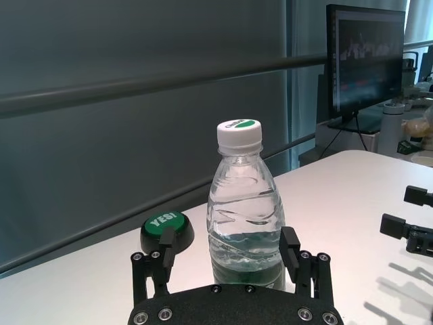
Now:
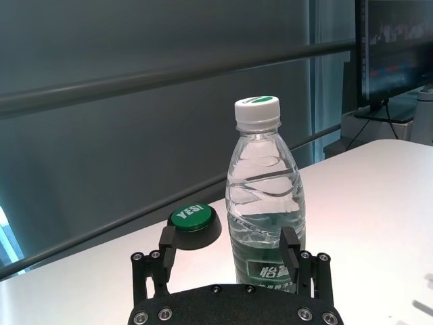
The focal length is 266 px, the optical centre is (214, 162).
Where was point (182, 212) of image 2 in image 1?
[155, 220]
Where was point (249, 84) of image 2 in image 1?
[228, 93]
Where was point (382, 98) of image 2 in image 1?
[353, 110]
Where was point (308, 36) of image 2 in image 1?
[286, 48]
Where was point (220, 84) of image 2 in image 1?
[200, 92]
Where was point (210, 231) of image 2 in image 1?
[183, 239]
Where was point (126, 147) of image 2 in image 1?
[104, 153]
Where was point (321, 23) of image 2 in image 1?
[298, 36]
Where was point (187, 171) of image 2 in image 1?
[165, 177]
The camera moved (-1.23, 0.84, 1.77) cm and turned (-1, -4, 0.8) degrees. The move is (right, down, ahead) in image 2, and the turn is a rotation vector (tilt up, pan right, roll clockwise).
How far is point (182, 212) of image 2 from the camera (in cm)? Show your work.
Match in image 1: (155, 220)
Lens distortion: small
With the camera's turn undone = (155, 220) rotated by (1, 4, -0.8) degrees = (175, 215)
Shift in x = 175 - 182 = -7 px, too small to triangulate
Estimated depth ≈ 42.1 cm
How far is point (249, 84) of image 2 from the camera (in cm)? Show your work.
Match in image 1: (228, 93)
Lens distortion: small
With the camera's turn undone = (228, 93) rotated by (1, 4, -0.8) degrees = (246, 87)
Shift in x = 246 - 249 = -3 px, too small to triangulate
Estimated depth ≈ 116.3 cm
